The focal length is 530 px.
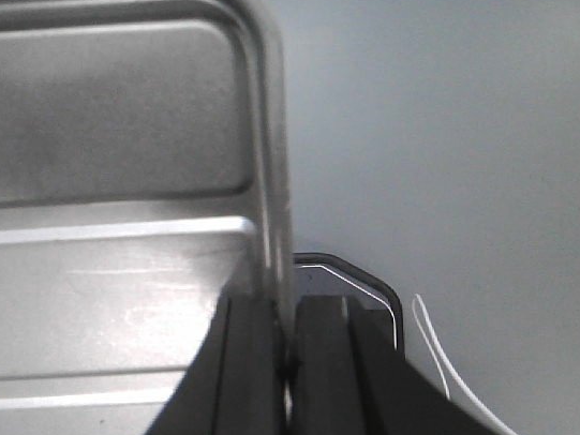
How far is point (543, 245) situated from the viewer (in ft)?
3.205

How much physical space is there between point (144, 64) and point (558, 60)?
3.271ft

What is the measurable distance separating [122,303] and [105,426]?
0.040 metres

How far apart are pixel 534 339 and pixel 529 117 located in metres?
0.402

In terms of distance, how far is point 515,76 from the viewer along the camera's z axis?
900 millimetres

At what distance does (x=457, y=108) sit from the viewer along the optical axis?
878mm

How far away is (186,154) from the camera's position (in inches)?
5.64

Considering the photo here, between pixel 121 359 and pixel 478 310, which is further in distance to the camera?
pixel 478 310

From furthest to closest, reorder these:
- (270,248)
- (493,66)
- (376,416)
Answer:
(493,66) > (270,248) > (376,416)

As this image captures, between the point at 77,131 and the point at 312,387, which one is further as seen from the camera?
the point at 77,131

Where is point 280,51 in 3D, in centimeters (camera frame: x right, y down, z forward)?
(-0.2, -3.8, 11.8)

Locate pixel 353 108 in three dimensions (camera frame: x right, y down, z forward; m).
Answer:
(0.112, -0.192, 0.925)

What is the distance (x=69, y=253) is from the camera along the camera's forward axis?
5.75 inches

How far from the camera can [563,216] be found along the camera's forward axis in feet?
3.390

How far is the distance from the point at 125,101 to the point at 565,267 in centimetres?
110.0

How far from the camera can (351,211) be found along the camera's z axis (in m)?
0.991

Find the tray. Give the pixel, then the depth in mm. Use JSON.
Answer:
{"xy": [89, 110], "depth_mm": 139}

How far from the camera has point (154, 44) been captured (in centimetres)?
13.6

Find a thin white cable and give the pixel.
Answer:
(465, 390)
